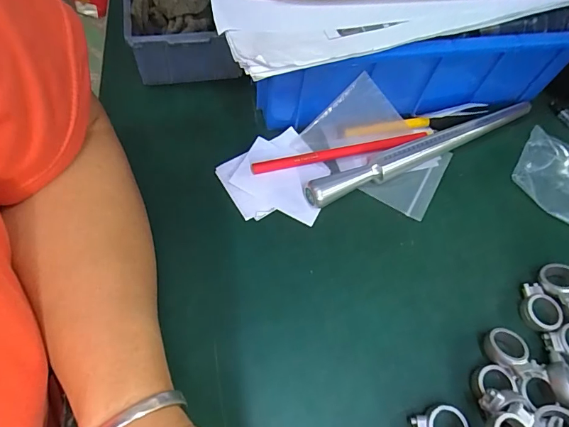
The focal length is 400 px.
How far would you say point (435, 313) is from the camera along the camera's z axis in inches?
11.17

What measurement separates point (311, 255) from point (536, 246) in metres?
0.18

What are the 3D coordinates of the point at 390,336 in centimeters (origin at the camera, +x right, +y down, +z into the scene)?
(7.3, 8.5, 27.2)

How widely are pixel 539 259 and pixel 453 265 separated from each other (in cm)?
6.9

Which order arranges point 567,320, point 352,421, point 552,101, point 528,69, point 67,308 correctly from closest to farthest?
point 67,308 → point 352,421 → point 567,320 → point 528,69 → point 552,101

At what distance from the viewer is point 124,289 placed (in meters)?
0.21

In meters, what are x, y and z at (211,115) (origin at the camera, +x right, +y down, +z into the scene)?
(-0.064, -0.085, 0.345)

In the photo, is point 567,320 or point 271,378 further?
point 567,320

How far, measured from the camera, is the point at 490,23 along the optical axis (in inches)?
11.38

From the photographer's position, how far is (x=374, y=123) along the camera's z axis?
0.34 m

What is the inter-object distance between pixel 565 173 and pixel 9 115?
39.2 cm

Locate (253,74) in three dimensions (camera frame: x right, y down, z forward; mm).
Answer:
(-20, -90, 257)

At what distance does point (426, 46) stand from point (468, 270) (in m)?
0.17

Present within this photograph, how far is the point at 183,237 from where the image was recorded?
296 millimetres

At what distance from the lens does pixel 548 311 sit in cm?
28.2

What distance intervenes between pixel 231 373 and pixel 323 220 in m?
0.13

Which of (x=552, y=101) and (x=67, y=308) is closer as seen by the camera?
(x=67, y=308)

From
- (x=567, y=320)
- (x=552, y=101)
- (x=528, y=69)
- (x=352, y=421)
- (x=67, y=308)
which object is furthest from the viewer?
(x=552, y=101)

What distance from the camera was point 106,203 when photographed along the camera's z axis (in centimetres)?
22.8

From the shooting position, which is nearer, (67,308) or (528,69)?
(67,308)

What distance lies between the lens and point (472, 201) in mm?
329

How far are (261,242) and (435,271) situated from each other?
5.26 inches

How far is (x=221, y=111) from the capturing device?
347 millimetres
